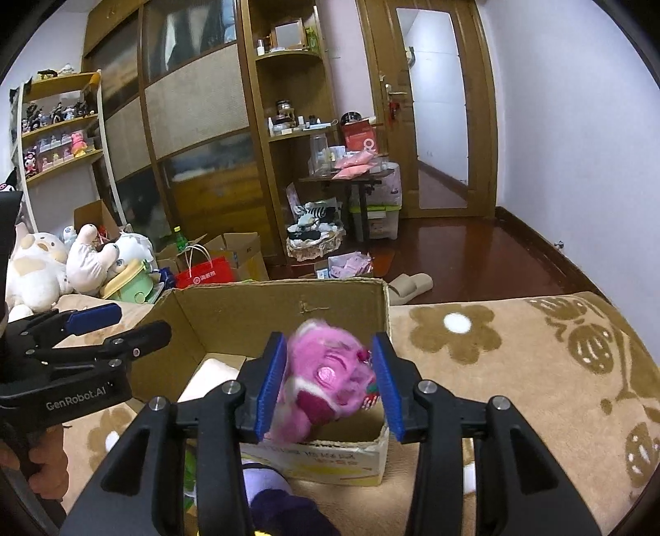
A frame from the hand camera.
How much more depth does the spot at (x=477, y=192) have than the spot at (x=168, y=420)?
approx. 156.8 cm
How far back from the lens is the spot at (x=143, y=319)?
approx. 21.6 cm
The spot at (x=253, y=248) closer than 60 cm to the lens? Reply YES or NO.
NO
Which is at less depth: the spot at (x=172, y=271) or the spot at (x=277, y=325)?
the spot at (x=277, y=325)
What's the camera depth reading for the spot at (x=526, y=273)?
approx. 109.7 cm
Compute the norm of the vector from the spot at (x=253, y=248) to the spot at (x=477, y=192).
approx. 163.3 cm
